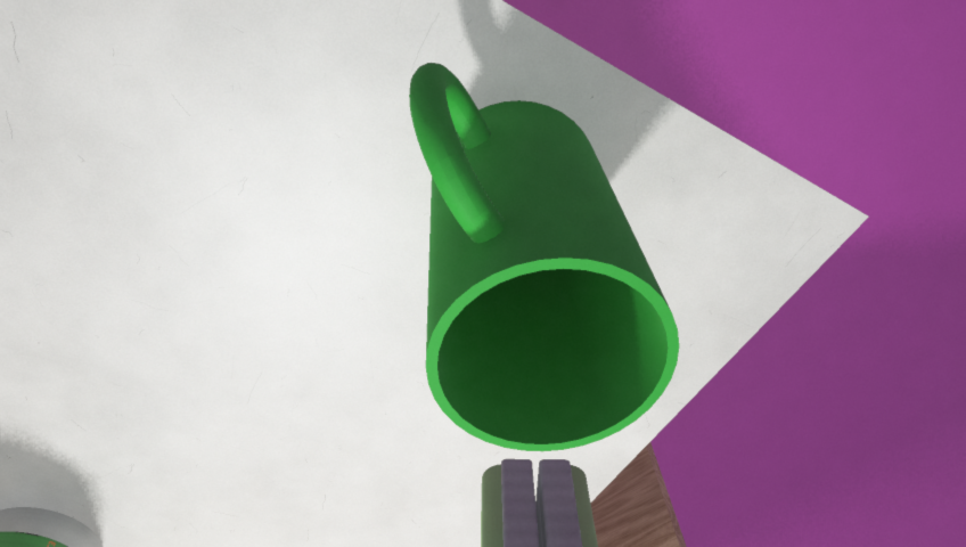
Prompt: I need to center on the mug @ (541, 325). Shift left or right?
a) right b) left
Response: a

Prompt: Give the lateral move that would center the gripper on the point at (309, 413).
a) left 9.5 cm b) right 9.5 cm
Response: a

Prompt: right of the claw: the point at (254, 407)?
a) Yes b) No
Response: b

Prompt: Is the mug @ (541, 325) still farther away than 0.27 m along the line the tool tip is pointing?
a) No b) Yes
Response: a

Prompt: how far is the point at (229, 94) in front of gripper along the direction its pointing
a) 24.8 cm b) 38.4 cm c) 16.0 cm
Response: c

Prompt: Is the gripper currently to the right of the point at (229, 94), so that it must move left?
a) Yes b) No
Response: a

